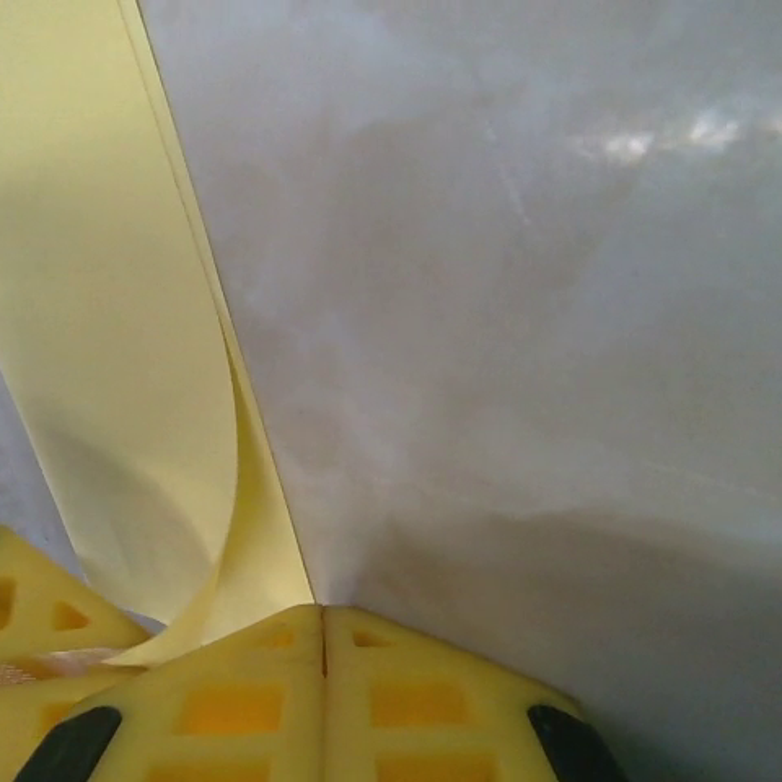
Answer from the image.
The gap from the gripper tips to the yellow sheet at (28, 105) is around 3.9 in.
